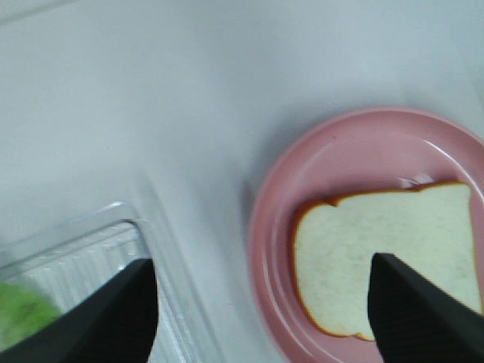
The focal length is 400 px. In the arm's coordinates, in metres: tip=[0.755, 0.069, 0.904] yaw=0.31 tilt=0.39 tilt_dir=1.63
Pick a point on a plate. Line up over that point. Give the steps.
Plate: pixel (377, 147)
Where the gripper would land: (229, 224)
Offset right in the picture ~ 0.108 m
Offset up in the picture ~ 0.060 m
Picture right, in the arm's axes = (cos(yaw), sin(yaw)) = (cos(0.31), sin(0.31)) = (0.952, 0.305)
Picture up, in the arm's axes = (-sin(yaw), cos(yaw)) = (-0.305, 0.952)
Move = offset right * picture right + offset up * picture up = 0.108 * (0.952, 0.305) + 0.060 * (-0.305, 0.952) = (0.085, 0.090) m
Target = tip + move = (0.755, 0.069) + (0.085, 0.090) = (0.840, 0.159) m
Length of the move = sqrt(0.085**2 + 0.090**2) = 0.124 m
Lined up before the move (within 0.02 m)? 0.124 >= 0.02, so no
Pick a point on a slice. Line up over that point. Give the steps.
Slice: pixel (420, 225)
Where the gripper would land: (229, 224)
Offset right in the picture ~ 0.132 m
Offset up in the picture ~ 0.004 m
Picture right, in the arm's axes = (cos(yaw), sin(yaw)) = (cos(0.31), sin(0.31)) = (0.952, 0.305)
Picture up, in the arm's axes = (-sin(yaw), cos(yaw)) = (-0.305, 0.952)
Move = offset right * picture right + offset up * picture up = 0.132 * (0.952, 0.305) + 0.004 * (-0.305, 0.952) = (0.124, 0.044) m
Target = tip + move = (0.755, 0.069) + (0.124, 0.044) = (0.879, 0.113) m
Length of the move = sqrt(0.124**2 + 0.044**2) = 0.132 m
Lined up before the move (within 0.02 m)? 0.132 >= 0.02, so no
